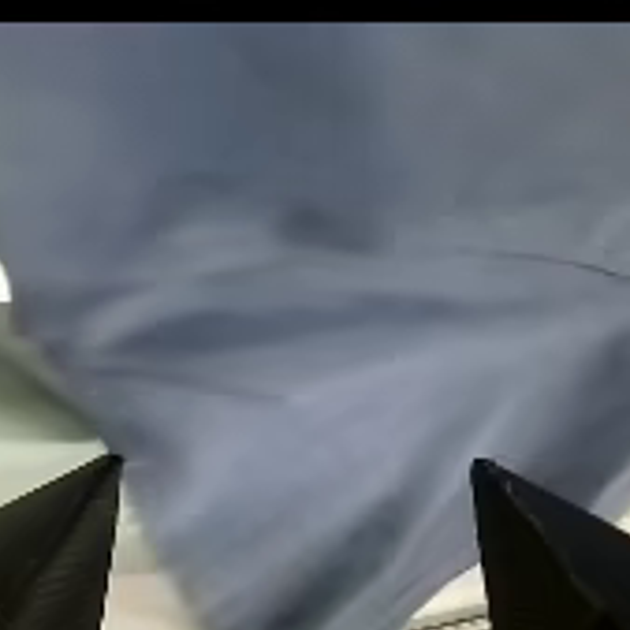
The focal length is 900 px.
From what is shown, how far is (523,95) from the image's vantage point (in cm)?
17.7

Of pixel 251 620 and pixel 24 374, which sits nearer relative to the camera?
pixel 24 374

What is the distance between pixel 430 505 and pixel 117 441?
4.90 inches

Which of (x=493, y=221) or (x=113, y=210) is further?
(x=493, y=221)

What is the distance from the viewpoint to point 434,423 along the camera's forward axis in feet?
0.795

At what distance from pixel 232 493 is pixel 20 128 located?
0.373ft

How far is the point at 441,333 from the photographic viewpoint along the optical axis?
0.216 meters

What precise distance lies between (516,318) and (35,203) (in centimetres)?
13.4

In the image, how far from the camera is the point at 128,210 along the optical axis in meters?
0.145

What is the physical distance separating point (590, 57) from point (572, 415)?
0.136 meters

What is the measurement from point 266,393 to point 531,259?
0.237 ft

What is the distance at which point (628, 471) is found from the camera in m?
0.342

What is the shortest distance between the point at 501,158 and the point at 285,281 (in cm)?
5.2

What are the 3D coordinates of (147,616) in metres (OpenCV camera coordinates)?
(-0.044, 0.079, 0.230)

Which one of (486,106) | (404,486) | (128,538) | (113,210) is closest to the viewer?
(113,210)

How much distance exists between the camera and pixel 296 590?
0.264 m

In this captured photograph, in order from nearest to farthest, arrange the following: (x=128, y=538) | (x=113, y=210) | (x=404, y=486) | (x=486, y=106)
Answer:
(x=113, y=210) < (x=486, y=106) < (x=128, y=538) < (x=404, y=486)

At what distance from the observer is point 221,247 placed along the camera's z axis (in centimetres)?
16.1

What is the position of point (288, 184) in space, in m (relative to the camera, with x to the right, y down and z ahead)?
(-0.005, -0.023, 0.160)

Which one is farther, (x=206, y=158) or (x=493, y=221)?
(x=493, y=221)

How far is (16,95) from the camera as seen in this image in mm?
123

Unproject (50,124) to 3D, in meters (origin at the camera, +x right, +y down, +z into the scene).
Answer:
(-0.038, -0.027, 0.129)

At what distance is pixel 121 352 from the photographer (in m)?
0.165
